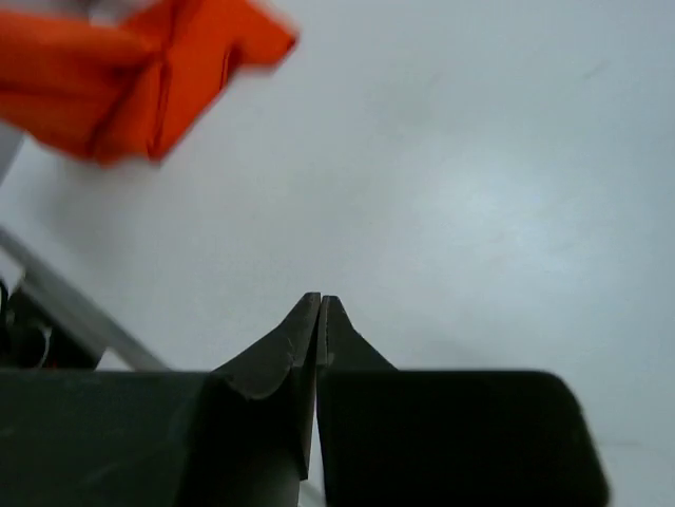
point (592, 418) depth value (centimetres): 34
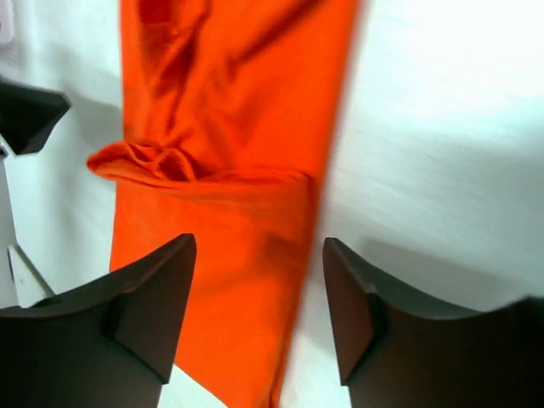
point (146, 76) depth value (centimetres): 23
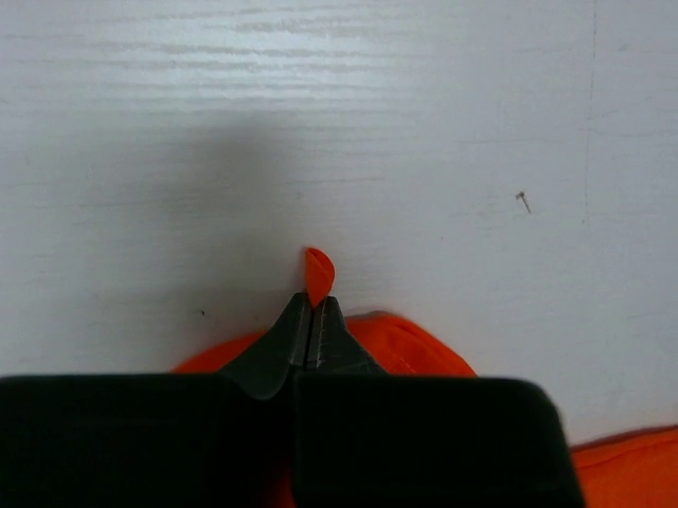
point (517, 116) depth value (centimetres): 14
